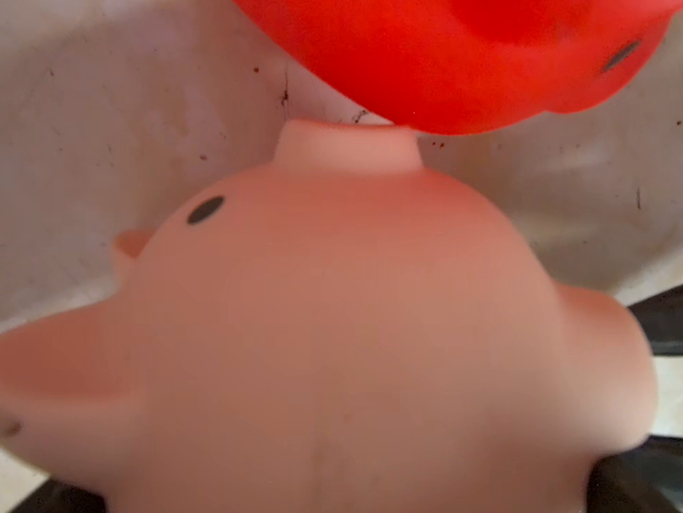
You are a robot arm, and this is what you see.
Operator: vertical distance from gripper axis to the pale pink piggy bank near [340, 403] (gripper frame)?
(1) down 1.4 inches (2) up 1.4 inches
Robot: 2
